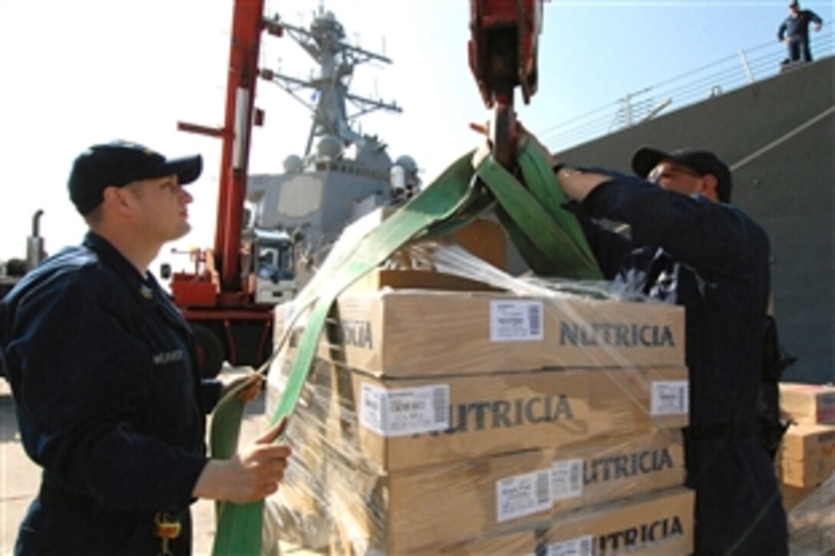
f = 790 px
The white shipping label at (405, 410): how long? 16 centimeters
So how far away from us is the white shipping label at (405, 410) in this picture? 139 centimeters
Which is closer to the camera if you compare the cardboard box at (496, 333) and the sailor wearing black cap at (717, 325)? the cardboard box
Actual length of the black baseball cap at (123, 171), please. 28 centimeters
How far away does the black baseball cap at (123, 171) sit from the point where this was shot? 166 centimeters
